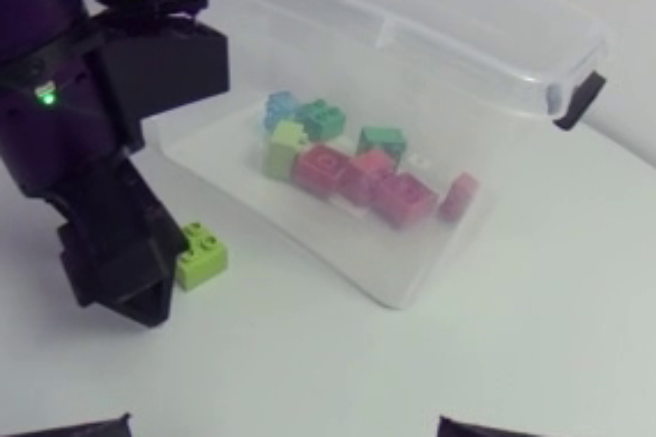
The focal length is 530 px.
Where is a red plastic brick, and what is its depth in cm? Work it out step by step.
Pixel: (406, 201)
Opposite edges: (383, 180), (422, 219)
Span in pixels = √((422 - 383)² + (219 - 180)²) = 55 px
Actual span ≈ 2.7 cm
Distance = focal length × actual span / span in pixels = 530 × 2.7 / 55 = 26.0 cm
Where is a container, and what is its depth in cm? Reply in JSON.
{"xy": [374, 26], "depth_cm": 18.6}
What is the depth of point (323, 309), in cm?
31.4
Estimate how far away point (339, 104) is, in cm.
23.9
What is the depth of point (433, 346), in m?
0.30
